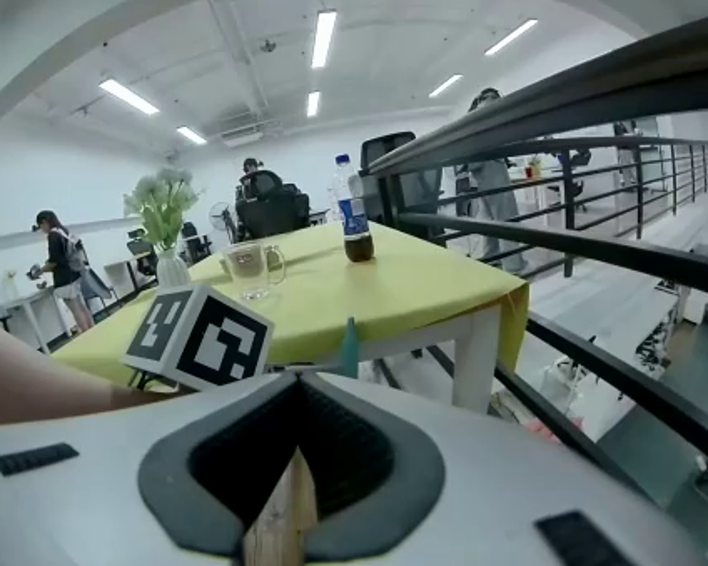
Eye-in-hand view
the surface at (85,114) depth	1.7 m.
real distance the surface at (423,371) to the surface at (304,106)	5.8 m.
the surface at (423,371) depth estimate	1.1 m.
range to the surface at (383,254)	0.6 m.
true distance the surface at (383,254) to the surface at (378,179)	0.6 m.
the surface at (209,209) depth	5.0 m.
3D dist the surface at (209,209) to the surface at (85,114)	3.3 m.
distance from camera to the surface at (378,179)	1.1 m.
